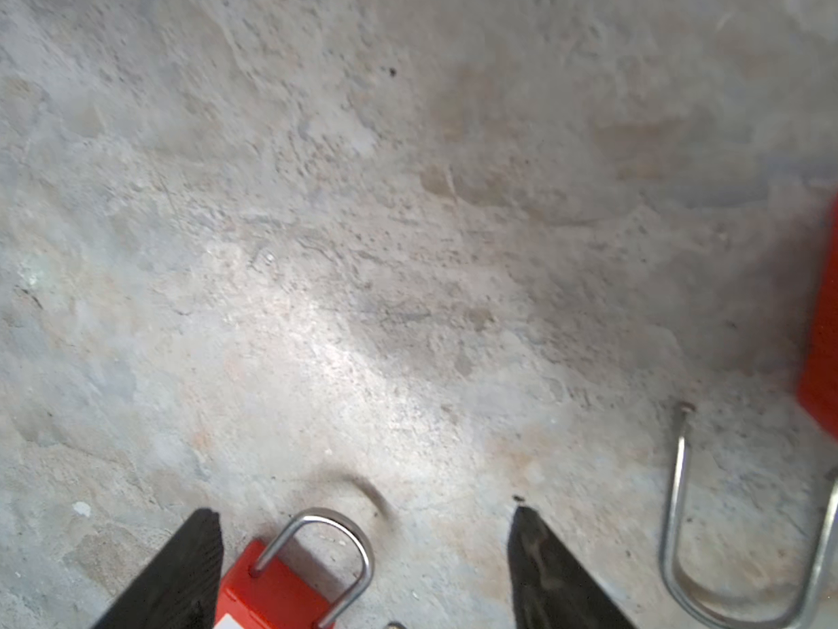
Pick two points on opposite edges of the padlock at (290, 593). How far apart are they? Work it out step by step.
True span ≈ 3.7 cm
Endpoints: (238, 559), (334, 622)
Span in pixels = √((334 - 238)² + (622 - 559)²) = 115 px
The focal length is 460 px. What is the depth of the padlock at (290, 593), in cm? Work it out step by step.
Depth = focal length × true span / span in pixels = 460 × 3.7 / 115 = 14.8 cm
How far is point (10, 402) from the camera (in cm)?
18.4
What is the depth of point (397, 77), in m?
0.11
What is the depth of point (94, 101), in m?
0.14
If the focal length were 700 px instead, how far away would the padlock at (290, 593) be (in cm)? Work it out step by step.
Depth = focal length × true span / span in pixels = 700 × 3.7 / 115 = 22.5 cm
